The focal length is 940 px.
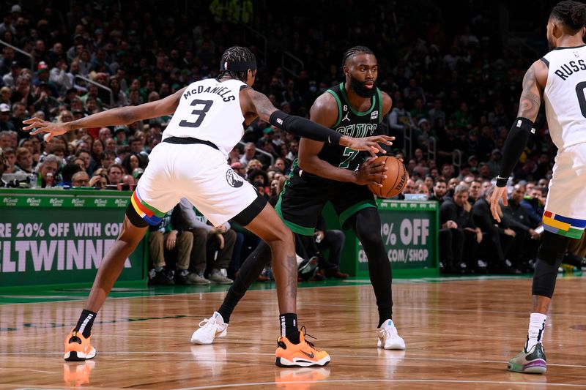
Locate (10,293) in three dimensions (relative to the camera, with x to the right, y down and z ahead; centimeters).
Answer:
(-326, 114, 1081)

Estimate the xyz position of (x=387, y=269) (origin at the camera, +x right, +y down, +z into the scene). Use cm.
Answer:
(65, 51, 644)

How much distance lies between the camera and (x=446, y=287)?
12.8 m

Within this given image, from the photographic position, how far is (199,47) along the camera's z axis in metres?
21.4

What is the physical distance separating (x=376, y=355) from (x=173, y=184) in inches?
66.2

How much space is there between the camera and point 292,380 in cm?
488

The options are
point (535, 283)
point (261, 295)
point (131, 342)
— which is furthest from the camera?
point (261, 295)

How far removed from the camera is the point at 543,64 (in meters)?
5.47

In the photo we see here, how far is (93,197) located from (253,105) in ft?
22.0

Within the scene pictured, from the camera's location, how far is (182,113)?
5.69m

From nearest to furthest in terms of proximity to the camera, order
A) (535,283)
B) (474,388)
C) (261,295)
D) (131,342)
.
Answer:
(474,388) → (535,283) → (131,342) → (261,295)

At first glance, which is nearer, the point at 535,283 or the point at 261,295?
the point at 535,283

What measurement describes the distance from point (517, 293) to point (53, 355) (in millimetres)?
7460

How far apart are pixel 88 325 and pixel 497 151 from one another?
60.2ft

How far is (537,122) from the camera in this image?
83.5ft

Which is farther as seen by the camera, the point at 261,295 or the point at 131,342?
the point at 261,295

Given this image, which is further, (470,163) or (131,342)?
(470,163)

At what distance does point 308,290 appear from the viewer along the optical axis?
465 inches

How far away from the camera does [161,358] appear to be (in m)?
5.62

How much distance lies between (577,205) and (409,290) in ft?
22.0

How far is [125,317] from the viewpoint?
324 inches

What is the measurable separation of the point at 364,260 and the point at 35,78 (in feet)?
21.3

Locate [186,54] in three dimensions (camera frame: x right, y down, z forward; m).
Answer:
(-2.31, -3.04, 20.27)
